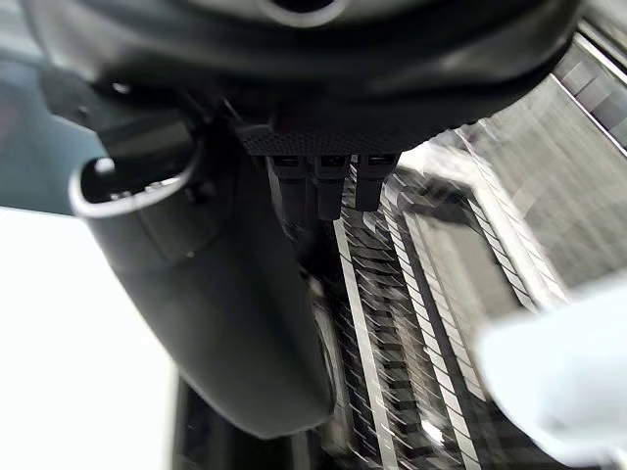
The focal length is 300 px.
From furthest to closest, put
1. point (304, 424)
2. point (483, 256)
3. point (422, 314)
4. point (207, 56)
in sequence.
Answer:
point (483, 256)
point (422, 314)
point (304, 424)
point (207, 56)

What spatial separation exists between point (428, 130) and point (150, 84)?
0.051 m

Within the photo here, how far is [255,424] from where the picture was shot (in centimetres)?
8.2

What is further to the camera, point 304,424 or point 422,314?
point 422,314

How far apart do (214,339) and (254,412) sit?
3.1 cm

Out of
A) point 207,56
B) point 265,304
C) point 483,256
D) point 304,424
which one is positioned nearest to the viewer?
point 207,56

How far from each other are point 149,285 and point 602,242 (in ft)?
2.506

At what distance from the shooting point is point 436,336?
386 mm

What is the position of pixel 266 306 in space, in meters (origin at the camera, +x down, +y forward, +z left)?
(0.015, 0.064, 0.011)

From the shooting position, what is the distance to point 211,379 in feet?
0.225

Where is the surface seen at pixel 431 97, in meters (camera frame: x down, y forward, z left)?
(-0.023, 0.049, -0.019)

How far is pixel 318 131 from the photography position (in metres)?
0.064

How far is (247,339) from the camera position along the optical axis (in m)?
0.065

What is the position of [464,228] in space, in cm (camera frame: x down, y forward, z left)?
(-1.7, 56.0, -27.7)

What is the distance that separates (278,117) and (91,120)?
0.101ft

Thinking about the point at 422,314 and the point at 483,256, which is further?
the point at 483,256

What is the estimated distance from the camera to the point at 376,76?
0.046m

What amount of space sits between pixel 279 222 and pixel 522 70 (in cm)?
5.1

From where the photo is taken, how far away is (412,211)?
1.703ft

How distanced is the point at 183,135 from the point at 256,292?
0.032 metres

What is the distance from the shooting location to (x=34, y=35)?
4.2 centimetres

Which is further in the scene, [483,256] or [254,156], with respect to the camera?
[483,256]

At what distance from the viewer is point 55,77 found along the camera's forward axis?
4.6cm
